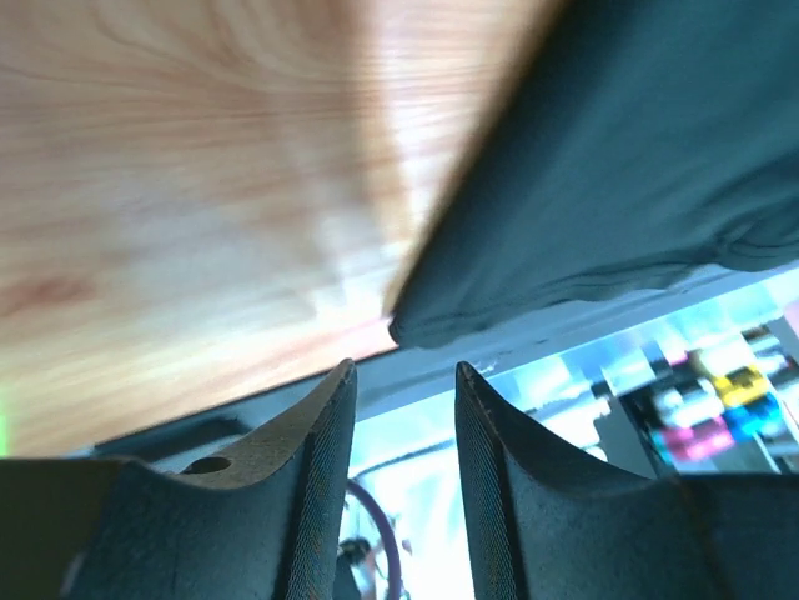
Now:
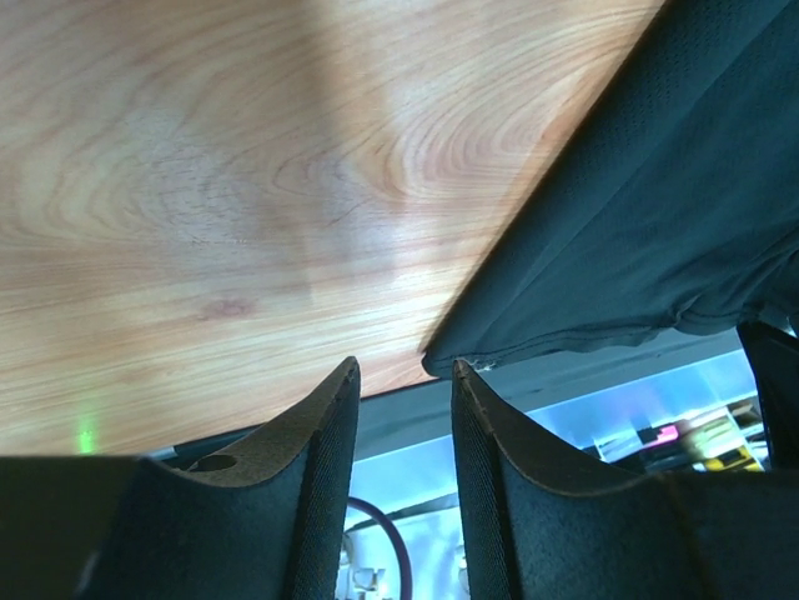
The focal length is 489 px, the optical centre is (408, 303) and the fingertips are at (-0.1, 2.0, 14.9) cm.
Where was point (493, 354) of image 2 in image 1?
[482, 313]
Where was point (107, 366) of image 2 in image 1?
out of view
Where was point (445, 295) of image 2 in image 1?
[402, 244]
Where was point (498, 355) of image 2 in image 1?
[489, 313]
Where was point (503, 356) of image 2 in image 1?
[496, 314]
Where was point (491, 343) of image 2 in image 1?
[478, 299]
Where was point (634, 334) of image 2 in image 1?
[665, 274]
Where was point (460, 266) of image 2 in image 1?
[415, 202]
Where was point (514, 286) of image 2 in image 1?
[503, 228]
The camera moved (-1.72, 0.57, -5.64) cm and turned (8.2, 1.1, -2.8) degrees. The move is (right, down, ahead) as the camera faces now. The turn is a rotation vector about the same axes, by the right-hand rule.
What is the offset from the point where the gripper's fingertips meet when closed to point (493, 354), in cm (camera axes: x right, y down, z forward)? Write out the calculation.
Match in image 1: (482, 313)
Lens distortion: small
Without the rotation = (482, 313) rotated by (-8.2, -1.1, 2.8) degrees = (471, 387)
Parallax in y = 387 - 354 = 33 px
Pixels from centre = 387 - 303 = 84 px
Depth = (focal length · move down - pixels from centre · move ahead) / parallax = (489 · 0.57 - 84 · (-5.64)) / 33 = (278.73 - (-473.76)) / 33 = 752.49 / 33 = 22.8 cm
Right of the camera = (x - centre x) · depth / focal length = (493 - 408) · 22.8 / 489 = 4.0 cm
Down from the camera = (y - centre y) · depth / focal length = (354 - 303) · 22.8 / 489 = 2.4 cm
Offset = (right, down, depth) - fingertips = (4.0, 2.4, 22.8) - (-0.1, 2.0, 14.9) = (4.1, 0.4, 7.9) cm
Between the fingers? no
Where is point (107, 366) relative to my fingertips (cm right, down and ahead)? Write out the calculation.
Match in image 1: out of view, so can't triangulate
Depth by eye ≈ 15.5 cm
Right of the camera = (x - centre x) · depth / focal length = (107 - 408) · 15.5 / 489 = -9.5 cm
Down from the camera = (y - centre y) · depth / focal length = (366 - 303) · 15.5 / 489 = 2.0 cm
Offset = (right, down, depth) - fingertips = (-9.5, 2.0, 15.5) - (-0.1, 2.0, 14.9) = (-9.4, 0.0, 0.6) cm
Between the fingers? no
